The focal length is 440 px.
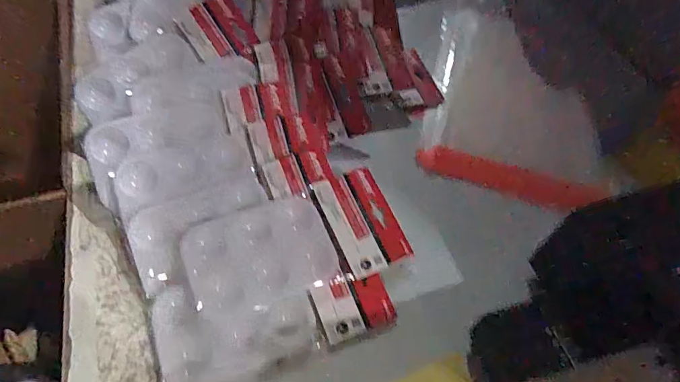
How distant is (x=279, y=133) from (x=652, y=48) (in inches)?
15.93

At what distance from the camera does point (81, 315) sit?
37.0 cm

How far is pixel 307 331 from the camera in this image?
0.37 metres

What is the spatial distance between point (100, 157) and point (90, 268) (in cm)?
10.2

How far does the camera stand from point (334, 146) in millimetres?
492

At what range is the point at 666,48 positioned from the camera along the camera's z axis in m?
0.46

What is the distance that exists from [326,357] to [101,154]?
274mm

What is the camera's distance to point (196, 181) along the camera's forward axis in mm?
402

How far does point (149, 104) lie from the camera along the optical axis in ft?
1.41

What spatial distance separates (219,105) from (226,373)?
25.0 centimetres

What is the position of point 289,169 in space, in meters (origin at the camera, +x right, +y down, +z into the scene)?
(-0.049, -0.021, 0.434)

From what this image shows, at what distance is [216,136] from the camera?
43.1 centimetres

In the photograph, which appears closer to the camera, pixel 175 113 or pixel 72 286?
pixel 72 286

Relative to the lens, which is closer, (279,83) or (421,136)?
(279,83)

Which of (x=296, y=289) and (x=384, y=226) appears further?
(x=384, y=226)

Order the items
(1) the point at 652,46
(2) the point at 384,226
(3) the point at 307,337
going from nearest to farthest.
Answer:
(3) the point at 307,337 < (2) the point at 384,226 < (1) the point at 652,46

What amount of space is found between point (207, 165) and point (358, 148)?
0.17 metres

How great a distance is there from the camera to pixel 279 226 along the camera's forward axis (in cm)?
39.8

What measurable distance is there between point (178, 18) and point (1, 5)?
354 millimetres

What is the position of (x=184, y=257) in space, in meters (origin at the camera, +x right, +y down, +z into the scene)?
(-0.135, 0.057, 0.380)

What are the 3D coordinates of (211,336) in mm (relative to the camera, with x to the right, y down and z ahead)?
(-106, 120, 362)

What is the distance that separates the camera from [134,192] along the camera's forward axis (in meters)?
0.40

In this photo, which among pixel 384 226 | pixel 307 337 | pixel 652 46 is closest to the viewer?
pixel 307 337
